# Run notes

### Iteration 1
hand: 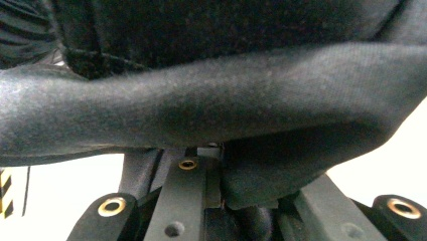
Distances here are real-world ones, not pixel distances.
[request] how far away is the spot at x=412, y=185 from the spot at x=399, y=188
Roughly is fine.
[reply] 0.02 m
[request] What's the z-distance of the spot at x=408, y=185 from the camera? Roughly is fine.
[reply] 0.35 m
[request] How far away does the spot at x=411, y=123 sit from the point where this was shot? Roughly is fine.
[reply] 0.41 m

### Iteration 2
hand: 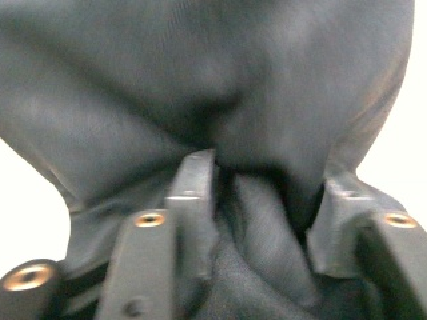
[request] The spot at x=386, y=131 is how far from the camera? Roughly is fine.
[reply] 0.19 m
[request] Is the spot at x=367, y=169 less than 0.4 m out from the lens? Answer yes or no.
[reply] Yes
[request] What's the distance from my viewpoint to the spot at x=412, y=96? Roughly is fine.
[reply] 0.21 m
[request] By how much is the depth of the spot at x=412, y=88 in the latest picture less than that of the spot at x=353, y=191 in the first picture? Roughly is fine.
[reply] 0.15 m

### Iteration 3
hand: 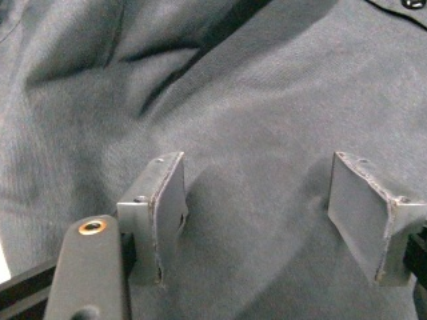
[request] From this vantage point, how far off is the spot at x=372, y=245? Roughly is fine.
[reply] 0.07 m
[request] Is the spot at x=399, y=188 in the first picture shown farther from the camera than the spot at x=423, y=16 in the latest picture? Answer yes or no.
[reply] Yes
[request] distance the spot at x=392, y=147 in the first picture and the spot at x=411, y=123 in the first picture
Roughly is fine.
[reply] 0.07 m
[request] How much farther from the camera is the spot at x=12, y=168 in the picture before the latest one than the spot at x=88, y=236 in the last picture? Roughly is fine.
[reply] 0.10 m
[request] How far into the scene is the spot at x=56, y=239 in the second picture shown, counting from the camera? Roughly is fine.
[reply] 0.15 m
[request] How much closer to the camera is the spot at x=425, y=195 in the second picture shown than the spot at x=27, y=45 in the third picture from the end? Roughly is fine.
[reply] 1.57 m
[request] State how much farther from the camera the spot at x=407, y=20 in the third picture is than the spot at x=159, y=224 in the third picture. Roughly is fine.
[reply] 0.07 m
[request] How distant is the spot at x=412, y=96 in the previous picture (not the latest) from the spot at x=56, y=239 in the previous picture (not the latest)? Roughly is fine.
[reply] 0.25 m
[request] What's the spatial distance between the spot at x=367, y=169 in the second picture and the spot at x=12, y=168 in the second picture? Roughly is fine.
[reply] 0.21 m
